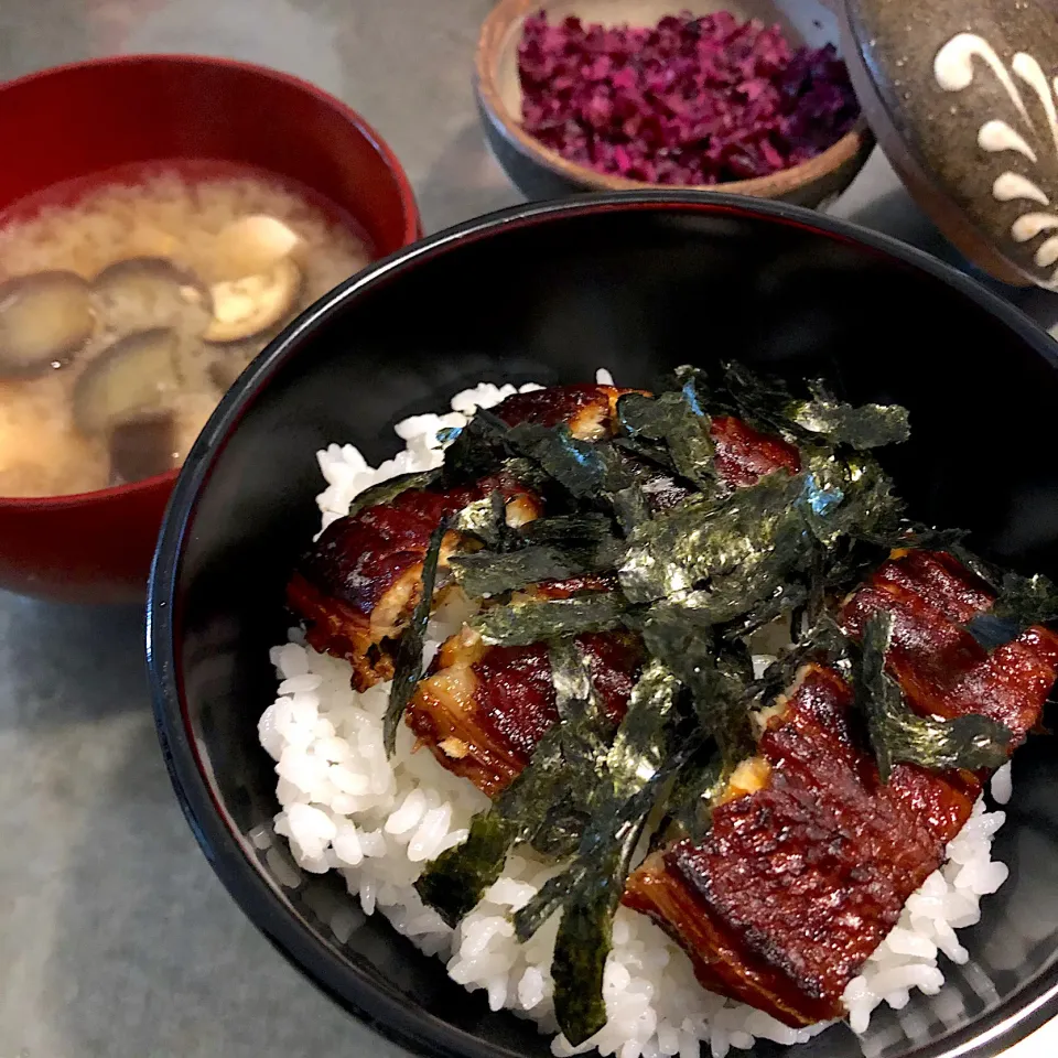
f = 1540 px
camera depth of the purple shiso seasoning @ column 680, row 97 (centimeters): 35.2
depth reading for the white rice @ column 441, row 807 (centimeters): 23.3
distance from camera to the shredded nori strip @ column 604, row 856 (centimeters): 21.3
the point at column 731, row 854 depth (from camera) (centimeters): 21.0
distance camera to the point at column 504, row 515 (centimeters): 23.8
